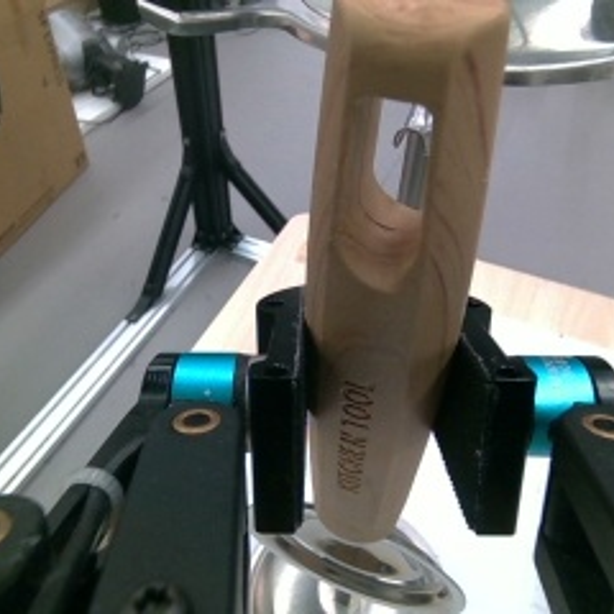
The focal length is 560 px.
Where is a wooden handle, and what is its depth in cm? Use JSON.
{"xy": [418, 49], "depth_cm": 6.6}
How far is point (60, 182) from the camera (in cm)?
173.3
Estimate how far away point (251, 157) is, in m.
1.978
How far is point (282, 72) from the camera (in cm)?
249.3
